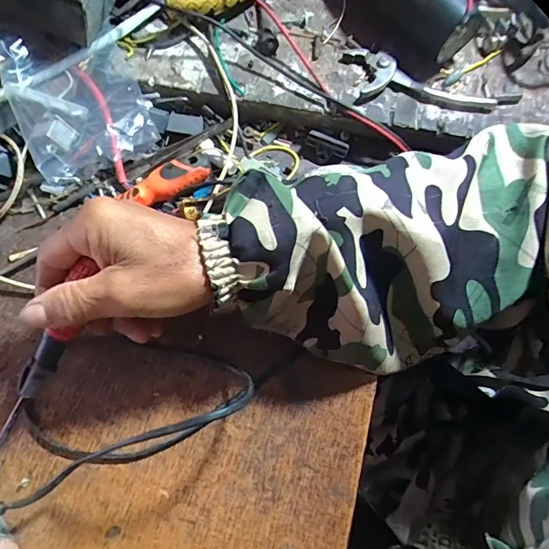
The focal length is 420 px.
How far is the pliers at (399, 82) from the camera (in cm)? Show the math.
Edges: (339, 60), (521, 98)
Real span parallel to the image plane ≈ 15.7 cm
Apparent span = √((521 − 339)² + (98 − 60)²) = 186 px
Distance = focal length × real span / apparent span = 420 × 15.7 / 186 = 35.5 cm
